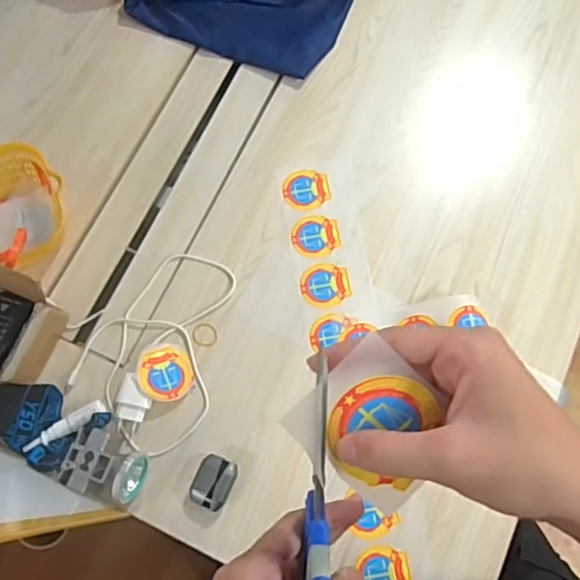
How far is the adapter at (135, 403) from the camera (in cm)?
72.1
